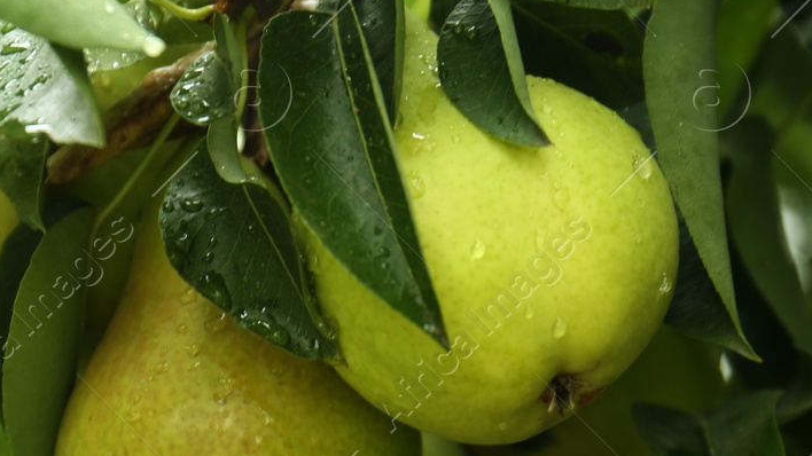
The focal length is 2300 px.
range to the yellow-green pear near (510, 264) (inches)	16
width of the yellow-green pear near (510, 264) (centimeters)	7
